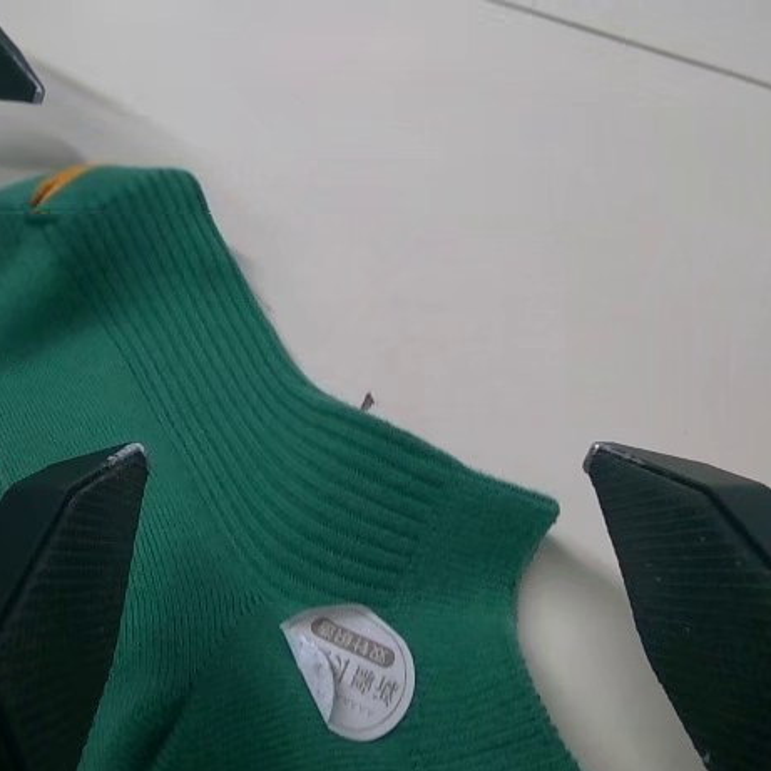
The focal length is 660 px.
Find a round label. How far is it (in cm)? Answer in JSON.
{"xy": [357, 664], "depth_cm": 11.2}
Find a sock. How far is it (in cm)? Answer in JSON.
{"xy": [104, 325], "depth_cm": 16.2}
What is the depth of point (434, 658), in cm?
11.2
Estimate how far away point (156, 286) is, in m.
0.163
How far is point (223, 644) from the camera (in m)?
0.113
